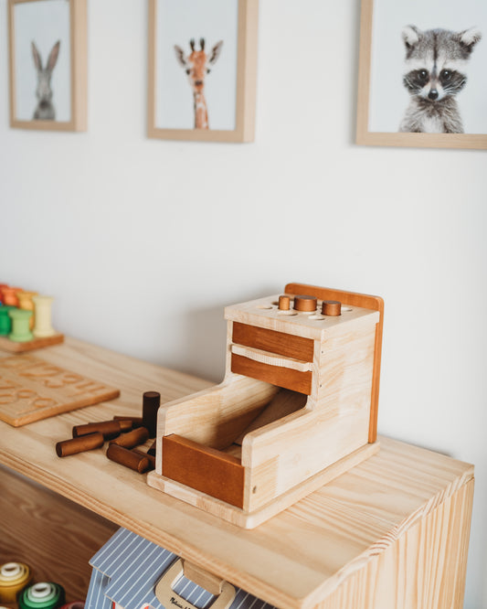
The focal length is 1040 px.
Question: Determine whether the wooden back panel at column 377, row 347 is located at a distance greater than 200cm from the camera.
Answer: Nope.

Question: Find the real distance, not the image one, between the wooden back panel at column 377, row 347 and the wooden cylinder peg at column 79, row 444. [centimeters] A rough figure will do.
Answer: 37cm.

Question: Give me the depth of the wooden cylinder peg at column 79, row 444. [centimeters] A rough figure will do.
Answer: 123cm.

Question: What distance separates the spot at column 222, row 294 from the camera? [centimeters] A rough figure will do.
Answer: 152cm.

